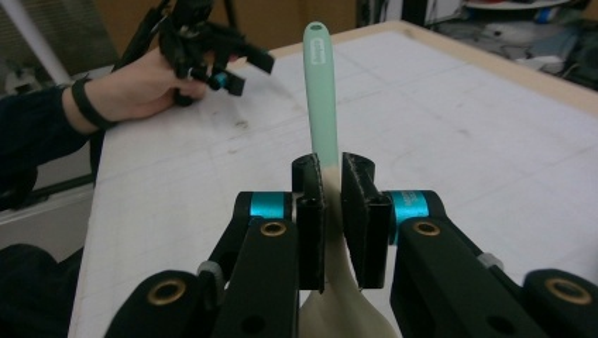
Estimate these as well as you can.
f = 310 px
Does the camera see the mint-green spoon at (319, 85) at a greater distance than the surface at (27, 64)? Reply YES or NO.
NO.
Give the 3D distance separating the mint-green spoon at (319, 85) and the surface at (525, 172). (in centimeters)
Somewhere around 24 cm.
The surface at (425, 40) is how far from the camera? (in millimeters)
Roughly 576 mm from the viewpoint.
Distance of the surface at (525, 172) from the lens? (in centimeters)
About 27 cm from the camera.
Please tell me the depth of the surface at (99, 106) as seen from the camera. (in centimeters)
38 cm.
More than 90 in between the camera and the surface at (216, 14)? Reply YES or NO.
NO.
